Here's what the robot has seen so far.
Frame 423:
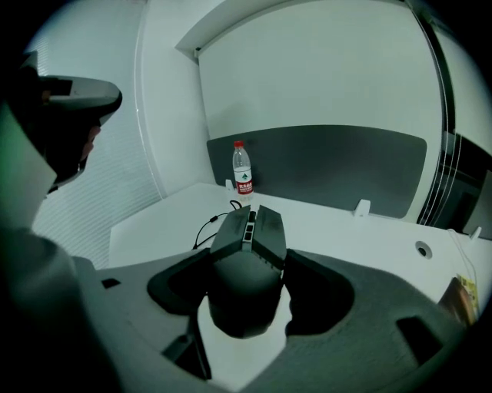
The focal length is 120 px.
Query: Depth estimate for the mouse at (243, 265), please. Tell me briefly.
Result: Somewhere near 8.6cm.
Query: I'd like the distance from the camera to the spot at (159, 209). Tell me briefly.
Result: 46.5cm.
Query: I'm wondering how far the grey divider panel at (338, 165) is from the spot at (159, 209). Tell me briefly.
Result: About 70.1cm.
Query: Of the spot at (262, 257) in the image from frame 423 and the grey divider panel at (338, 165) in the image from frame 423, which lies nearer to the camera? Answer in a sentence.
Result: The closer one is the spot at (262, 257) in the image from frame 423.
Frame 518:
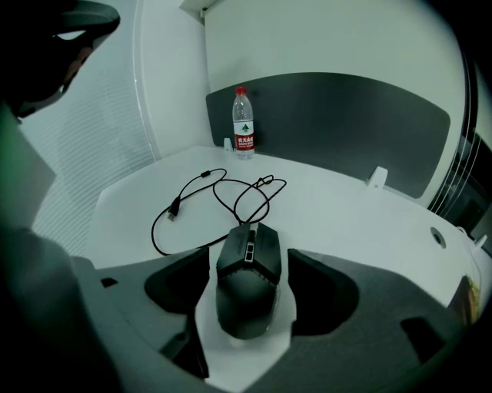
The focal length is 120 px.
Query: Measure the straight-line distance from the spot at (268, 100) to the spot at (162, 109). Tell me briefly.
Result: Roughly 55.1cm.
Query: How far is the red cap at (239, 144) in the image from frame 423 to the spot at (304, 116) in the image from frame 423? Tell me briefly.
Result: ~28.7cm
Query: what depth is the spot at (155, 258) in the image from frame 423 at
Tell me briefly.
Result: 22.7cm, roughly.
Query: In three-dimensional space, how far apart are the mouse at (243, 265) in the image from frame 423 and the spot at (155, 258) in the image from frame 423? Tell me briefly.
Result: Somewhere around 29.0cm.
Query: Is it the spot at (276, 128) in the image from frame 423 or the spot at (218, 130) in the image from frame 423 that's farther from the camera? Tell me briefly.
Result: The spot at (218, 130) in the image from frame 423.
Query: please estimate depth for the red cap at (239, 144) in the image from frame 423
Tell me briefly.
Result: 35.6cm.
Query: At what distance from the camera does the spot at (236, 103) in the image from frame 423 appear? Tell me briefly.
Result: Somewhere near 50.3cm.
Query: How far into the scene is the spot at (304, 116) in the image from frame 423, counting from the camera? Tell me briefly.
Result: 37.7cm from the camera.
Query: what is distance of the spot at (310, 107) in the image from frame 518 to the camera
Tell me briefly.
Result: Looks like 22.6cm.
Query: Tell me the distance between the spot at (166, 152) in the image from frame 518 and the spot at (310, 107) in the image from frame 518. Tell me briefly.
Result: Just about 68.7cm.
